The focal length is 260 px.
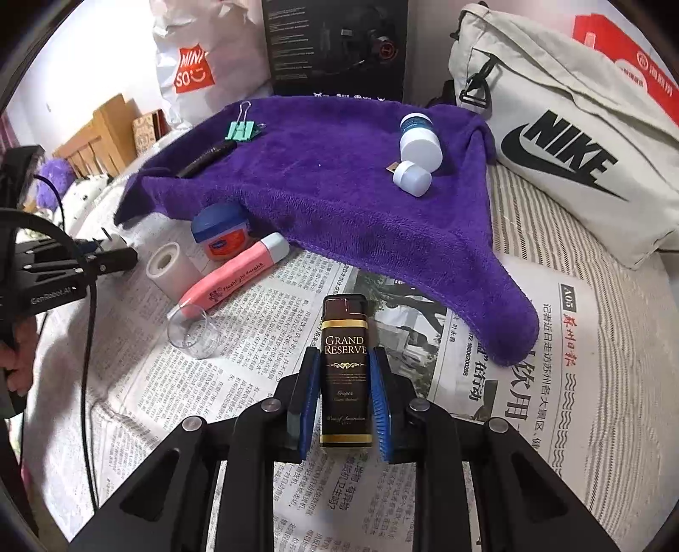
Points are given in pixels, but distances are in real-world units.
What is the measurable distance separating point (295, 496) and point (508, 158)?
0.325 metres

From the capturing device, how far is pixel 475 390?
11.3cm

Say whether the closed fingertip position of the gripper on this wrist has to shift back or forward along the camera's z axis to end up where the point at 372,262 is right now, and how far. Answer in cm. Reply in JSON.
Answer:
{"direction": "forward", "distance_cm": 2.0}

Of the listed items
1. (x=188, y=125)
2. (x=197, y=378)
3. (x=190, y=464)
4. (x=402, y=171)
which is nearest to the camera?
(x=190, y=464)

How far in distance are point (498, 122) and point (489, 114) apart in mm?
14

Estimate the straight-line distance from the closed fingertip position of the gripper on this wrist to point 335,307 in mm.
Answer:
28

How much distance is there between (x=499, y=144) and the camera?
0.679 feet

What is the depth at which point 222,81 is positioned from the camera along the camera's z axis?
0.882 ft

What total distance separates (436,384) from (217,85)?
1.497 feet

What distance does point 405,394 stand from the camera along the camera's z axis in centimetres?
8.8

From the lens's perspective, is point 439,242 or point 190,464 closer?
point 190,464

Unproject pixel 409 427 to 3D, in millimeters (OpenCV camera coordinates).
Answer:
(21, 44, 74)

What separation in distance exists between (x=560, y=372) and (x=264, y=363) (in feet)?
0.557

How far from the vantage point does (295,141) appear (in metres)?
0.250

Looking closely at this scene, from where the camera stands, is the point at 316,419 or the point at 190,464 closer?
the point at 190,464

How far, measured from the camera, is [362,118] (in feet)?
0.845

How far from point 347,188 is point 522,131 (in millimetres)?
187

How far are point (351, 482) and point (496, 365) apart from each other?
0.094 metres

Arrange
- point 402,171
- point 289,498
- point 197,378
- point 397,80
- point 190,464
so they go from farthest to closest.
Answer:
point 397,80 → point 402,171 → point 197,378 → point 289,498 → point 190,464

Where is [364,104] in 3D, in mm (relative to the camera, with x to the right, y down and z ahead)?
(23, -213, 247)

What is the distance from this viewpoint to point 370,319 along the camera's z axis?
0.457 ft

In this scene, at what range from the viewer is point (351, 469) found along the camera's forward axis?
97 mm

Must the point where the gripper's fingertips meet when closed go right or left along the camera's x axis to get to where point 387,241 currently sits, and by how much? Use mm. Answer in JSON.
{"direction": "right", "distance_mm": 21}

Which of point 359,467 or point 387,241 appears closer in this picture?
point 359,467

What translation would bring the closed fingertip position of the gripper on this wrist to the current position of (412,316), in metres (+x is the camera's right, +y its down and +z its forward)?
(0.036, -0.022, 0.009)

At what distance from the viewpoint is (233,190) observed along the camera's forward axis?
14.9cm

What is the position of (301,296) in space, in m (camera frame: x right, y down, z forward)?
(-0.025, 0.004, 0.149)
